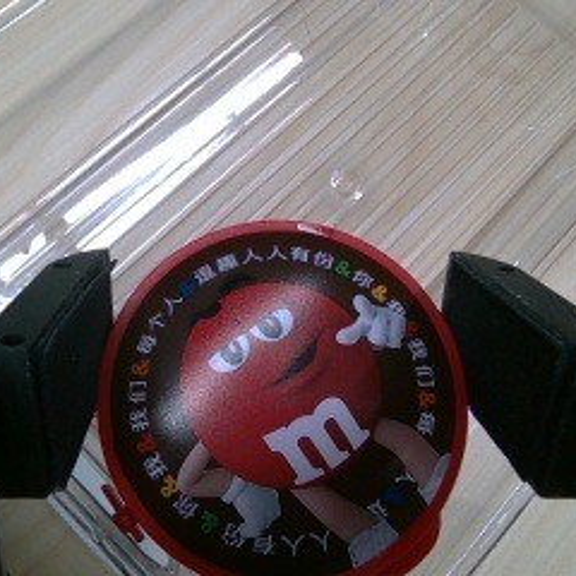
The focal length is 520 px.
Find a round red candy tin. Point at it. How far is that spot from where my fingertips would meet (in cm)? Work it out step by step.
Where the fingertips would meet: pixel (291, 297), depth ≈ 11.2 cm
Round red candy tin: pixel (284, 402), depth ≈ 7.5 cm
Ahead = object depth - fingertip depth = 7.5 - 11.2 = -3.7 cm
Right of the fingertips ≈ -0.4 cm
Down from the fingertips ≈ 1.4 cm
Straight-line distance = √(ahead² + right² + down²) = √((-3.7)² + (-0.4)² + 1.4²) = 4.0 cm
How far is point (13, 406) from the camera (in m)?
0.069
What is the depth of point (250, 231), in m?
0.085
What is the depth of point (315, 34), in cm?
21.7
